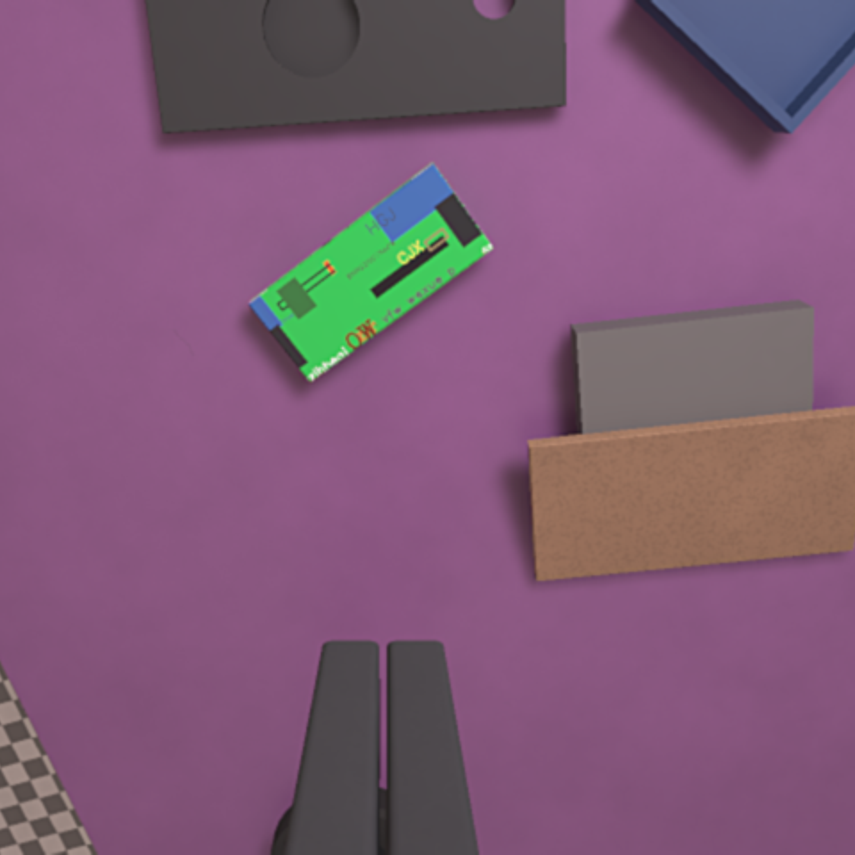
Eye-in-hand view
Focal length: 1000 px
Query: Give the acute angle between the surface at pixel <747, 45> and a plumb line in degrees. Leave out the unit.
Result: 90
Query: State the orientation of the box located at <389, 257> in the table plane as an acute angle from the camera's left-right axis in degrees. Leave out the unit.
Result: 36
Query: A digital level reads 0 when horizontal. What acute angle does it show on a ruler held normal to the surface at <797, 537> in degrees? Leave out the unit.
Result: 76
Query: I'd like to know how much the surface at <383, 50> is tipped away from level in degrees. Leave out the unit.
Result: 0
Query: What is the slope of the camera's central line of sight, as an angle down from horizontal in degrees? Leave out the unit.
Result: 72
